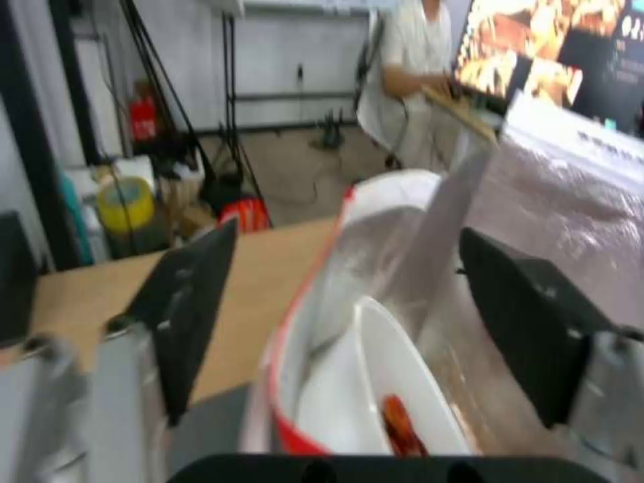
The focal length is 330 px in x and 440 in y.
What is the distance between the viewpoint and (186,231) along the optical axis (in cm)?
175.8

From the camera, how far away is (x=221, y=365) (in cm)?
47.9

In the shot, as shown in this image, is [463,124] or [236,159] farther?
[236,159]

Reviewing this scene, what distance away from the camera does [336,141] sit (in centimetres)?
305.6

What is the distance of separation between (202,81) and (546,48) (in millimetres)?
2312

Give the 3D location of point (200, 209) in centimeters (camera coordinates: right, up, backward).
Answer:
(-69.6, 14.6, -187.8)

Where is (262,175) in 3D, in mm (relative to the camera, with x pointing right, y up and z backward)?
(-452, 393, -2520)

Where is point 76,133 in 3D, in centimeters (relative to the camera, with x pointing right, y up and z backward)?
(-79.9, 27.0, -105.9)

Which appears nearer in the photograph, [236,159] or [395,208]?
[395,208]

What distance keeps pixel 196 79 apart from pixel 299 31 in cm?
92.9

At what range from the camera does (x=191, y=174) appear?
2.007 meters

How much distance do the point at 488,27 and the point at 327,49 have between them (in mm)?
2022

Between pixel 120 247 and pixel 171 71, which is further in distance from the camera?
pixel 171 71

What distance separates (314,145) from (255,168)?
0.667 meters

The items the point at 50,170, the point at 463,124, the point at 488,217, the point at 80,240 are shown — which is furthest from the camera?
the point at 463,124

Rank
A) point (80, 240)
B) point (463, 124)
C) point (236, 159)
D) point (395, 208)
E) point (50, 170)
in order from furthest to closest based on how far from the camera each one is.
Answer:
point (236, 159)
point (463, 124)
point (80, 240)
point (50, 170)
point (395, 208)

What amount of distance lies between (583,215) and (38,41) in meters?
1.263

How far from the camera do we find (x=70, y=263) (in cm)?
68.8

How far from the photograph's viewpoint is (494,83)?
4.146 feet

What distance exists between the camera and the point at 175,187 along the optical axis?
186.4 centimetres

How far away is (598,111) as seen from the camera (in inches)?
46.21

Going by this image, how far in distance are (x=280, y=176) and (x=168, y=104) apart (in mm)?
935

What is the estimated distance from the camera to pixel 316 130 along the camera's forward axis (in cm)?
322.7
